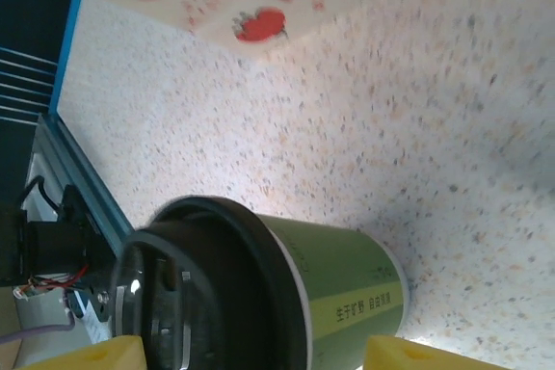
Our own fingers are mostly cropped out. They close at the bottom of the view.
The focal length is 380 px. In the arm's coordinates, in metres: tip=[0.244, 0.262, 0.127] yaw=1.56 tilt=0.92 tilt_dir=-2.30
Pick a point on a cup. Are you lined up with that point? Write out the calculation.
Cup: pixel (343, 287)
Where the gripper would land, going straight down: (277, 347)
Gap right in the image ~ -0.004 m
Gap up in the image ~ 0.013 m
Image right, in the arm's axes = (cos(yaw), sin(yaw)) = (cos(1.56), sin(1.56)) = (0.011, 1.000)
Image up, in the arm's axes = (-sin(yaw), cos(yaw)) = (-1.000, 0.011)
Move = gap right * image right + gap up * image up = -0.004 * (0.011, 1.000) + 0.013 * (-1.000, 0.011) = (-0.013, -0.004) m
New position = tip + move = (0.244, 0.262) + (-0.013, -0.004) = (0.231, 0.258) m
Length of the move = sqrt((-0.013)**2 + (-0.004)**2) = 0.014 m
Lined up (within 0.02 m)? 0.014 < 0.02, so yes
